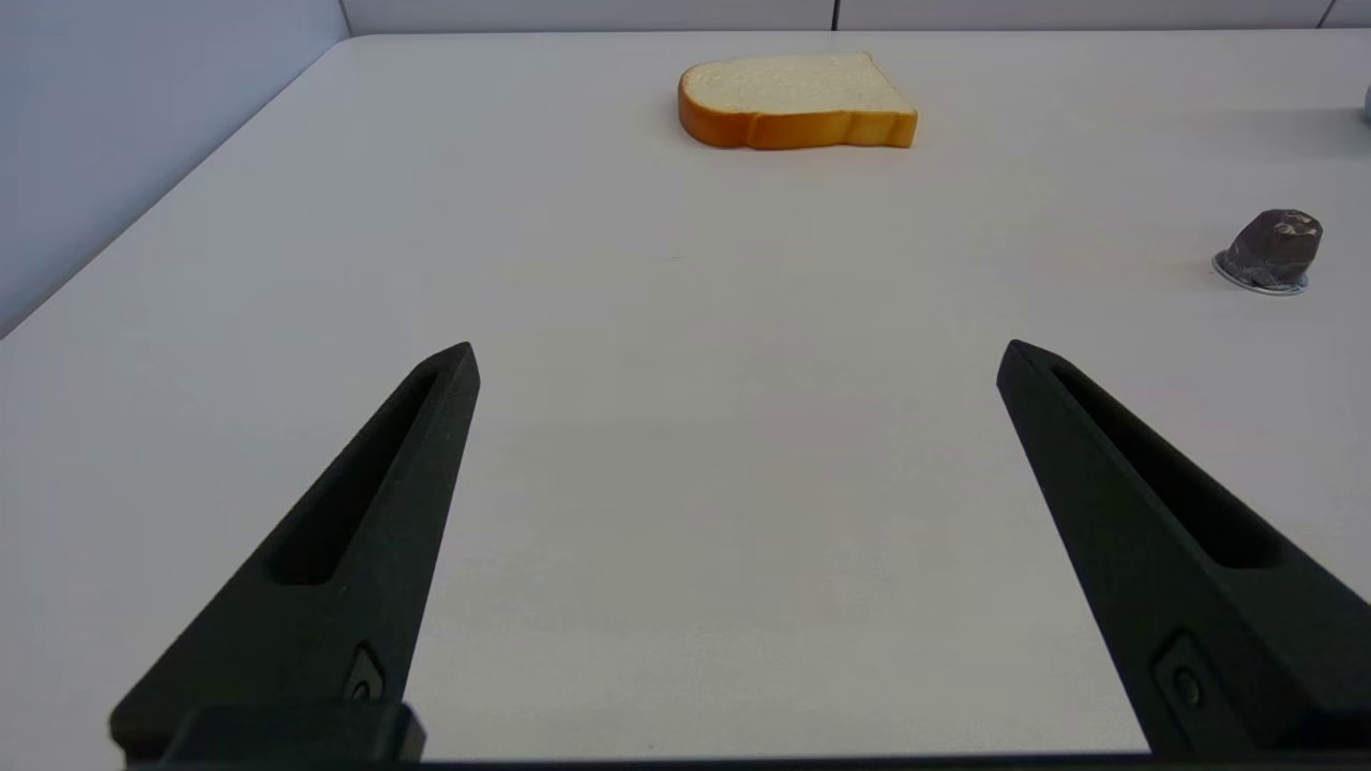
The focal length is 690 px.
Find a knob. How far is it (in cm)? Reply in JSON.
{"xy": [1268, 248], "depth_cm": 29.1}
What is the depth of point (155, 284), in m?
0.309
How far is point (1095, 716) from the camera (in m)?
0.167
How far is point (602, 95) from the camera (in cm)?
47.4
